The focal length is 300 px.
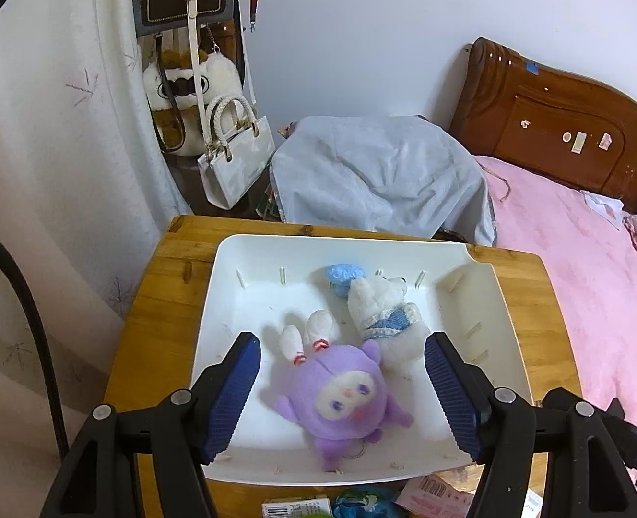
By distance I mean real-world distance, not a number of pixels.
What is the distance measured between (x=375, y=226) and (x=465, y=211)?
0.209 metres

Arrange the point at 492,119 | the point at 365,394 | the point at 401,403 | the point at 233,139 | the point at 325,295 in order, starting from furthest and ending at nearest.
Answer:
the point at 492,119
the point at 233,139
the point at 325,295
the point at 401,403
the point at 365,394

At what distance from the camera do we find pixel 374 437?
253 mm

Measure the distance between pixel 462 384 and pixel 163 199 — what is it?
644 mm

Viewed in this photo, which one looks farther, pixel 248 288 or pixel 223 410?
pixel 248 288

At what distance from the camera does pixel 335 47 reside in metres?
0.703

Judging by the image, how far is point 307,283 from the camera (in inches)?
14.58

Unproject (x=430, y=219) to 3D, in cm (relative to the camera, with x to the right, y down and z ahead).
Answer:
(23.5, -8.5, 58.6)

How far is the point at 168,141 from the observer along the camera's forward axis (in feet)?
2.011

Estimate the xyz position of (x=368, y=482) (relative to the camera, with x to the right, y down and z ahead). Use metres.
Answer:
(0.033, 0.166, 0.171)

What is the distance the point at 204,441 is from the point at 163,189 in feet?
2.020

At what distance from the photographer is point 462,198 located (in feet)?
1.887

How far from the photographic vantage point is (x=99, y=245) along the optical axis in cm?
38.5

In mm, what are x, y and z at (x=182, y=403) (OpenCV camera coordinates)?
(-40, 42, 72)

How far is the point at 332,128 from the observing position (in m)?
0.651

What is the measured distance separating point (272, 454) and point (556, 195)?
0.903 metres

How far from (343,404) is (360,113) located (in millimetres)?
890

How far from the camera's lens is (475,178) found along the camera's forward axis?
54.6 centimetres

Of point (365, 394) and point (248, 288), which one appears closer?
point (365, 394)

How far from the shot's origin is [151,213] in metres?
0.440

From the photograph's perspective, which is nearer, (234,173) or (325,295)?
(325,295)

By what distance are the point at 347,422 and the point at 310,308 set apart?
151 mm

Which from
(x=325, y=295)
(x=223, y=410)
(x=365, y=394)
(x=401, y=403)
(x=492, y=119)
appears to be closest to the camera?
(x=223, y=410)
